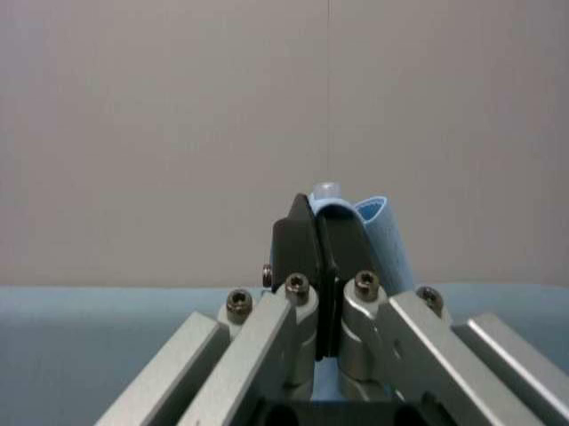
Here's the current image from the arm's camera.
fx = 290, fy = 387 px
From this vantage point, how far off is pixel (184, 122)? Tell me briefly.
Pixel (184, 122) lies at roughly 0.662 m from the camera.
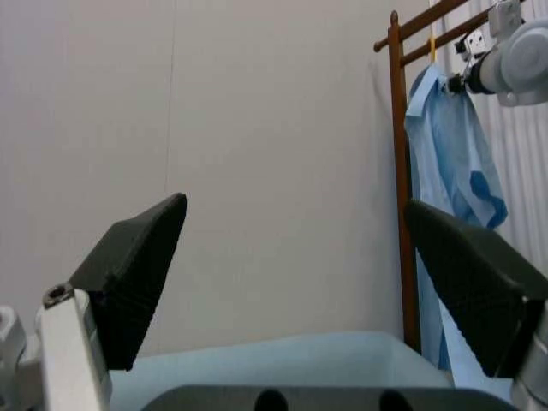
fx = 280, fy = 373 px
From this vantage point, how far off is pixel (169, 374)? Tell me briefly.
Pixel (169, 374) lies at roughly 0.539 m from the camera.
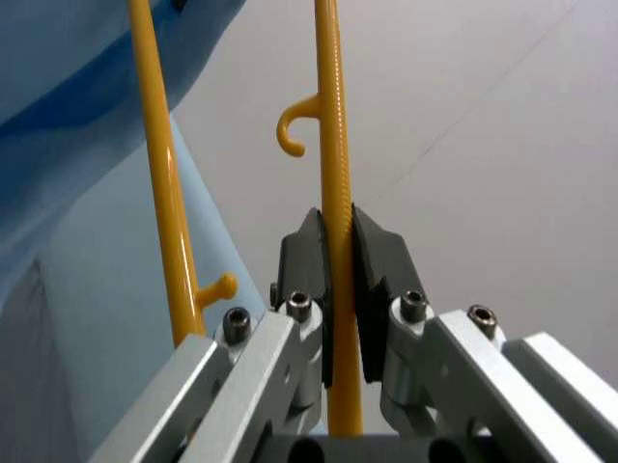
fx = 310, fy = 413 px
From this vantage point, how far off is the orange rod located at (331, 145)? Use a full sentence.
The orange rod located at (331, 145) lies at roughly 0.130 m from the camera.
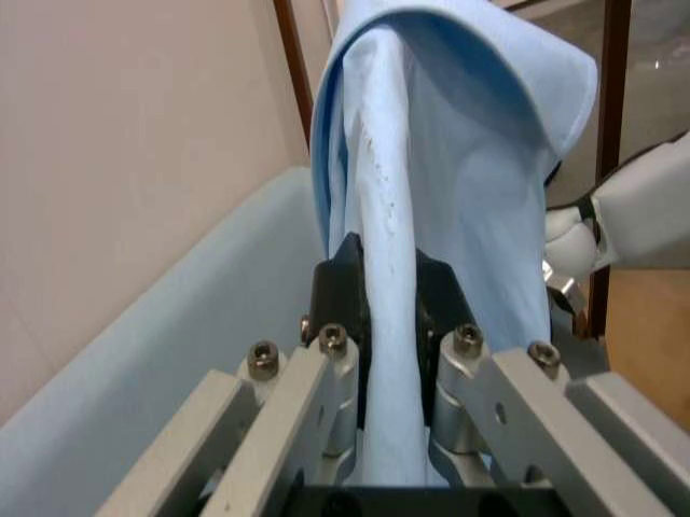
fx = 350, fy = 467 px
From this vantage point, how far off is pixel (362, 35)? Tell me briefly.
Pixel (362, 35) lies at roughly 0.146 m from the camera.
